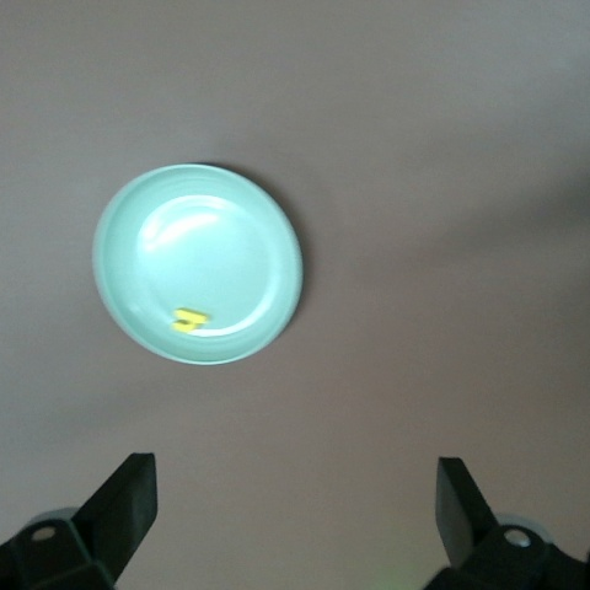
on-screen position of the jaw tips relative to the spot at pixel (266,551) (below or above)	Above
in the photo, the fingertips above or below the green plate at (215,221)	Below
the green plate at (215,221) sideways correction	10.2 cm to the left
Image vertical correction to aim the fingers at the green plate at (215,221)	Up
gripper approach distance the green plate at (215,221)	31.9 cm
